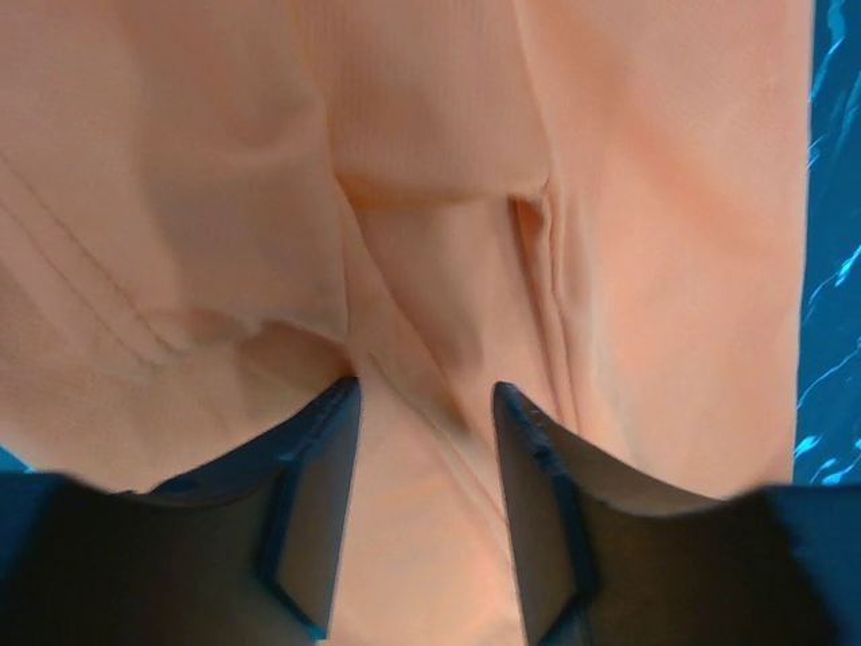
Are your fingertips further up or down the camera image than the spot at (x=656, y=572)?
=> up
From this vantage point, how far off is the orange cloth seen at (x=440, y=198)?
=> 5.3 in
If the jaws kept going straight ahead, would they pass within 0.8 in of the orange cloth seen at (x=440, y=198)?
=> no
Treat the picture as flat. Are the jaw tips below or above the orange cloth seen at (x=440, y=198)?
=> below
